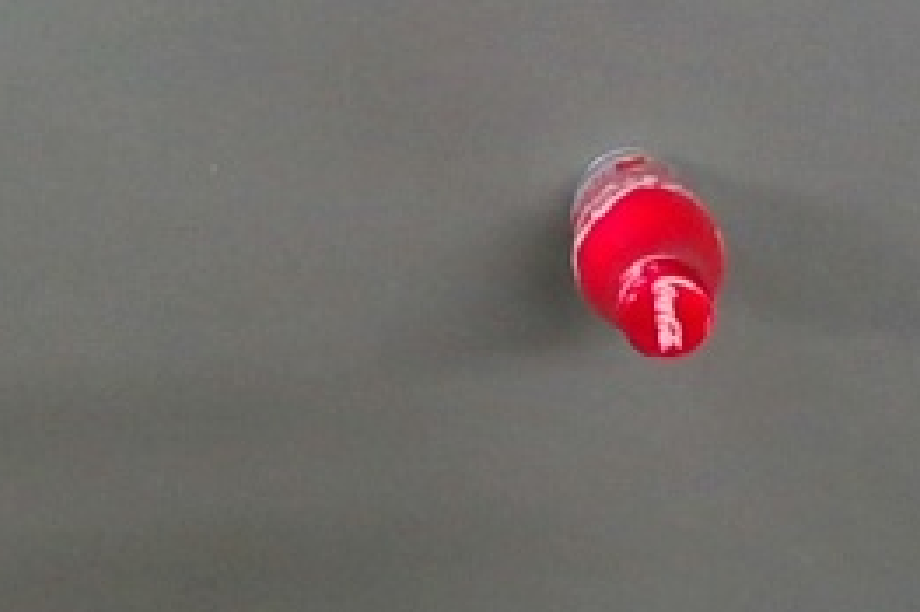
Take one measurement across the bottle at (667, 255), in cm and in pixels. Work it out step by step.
True span: about 5.0 cm
Opposite edges: (575, 255), (722, 255)
Apparent span = 722 - 575 = 147 px
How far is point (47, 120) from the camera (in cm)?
56.2
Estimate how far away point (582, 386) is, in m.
0.59
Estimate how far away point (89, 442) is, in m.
0.59
